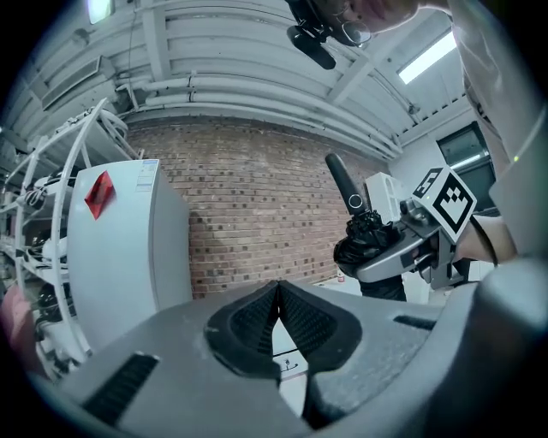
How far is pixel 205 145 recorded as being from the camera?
1.059m

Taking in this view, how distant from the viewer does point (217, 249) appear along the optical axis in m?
0.962

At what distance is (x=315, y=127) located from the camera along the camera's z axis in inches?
54.95

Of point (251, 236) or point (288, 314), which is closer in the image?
point (288, 314)

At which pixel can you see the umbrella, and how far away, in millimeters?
[366, 243], 156 millimeters

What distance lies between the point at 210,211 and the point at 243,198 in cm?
29.9

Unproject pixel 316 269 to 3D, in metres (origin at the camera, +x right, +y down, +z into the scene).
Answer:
(0.405, 0.497, 1.210)

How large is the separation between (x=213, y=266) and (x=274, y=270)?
504 millimetres

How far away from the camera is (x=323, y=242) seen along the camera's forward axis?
128.7 centimetres

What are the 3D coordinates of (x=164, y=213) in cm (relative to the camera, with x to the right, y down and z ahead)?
(-50.9, -2.6, 49.1)

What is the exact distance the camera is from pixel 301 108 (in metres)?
1.167

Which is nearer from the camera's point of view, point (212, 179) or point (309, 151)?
point (212, 179)

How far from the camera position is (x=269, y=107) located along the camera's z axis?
109.4 cm

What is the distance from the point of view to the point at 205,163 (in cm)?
103.5

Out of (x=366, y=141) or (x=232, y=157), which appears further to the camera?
(x=366, y=141)

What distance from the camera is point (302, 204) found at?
1277 mm

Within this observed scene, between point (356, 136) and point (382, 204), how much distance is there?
1034 millimetres

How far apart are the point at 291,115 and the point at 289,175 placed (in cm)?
72.7
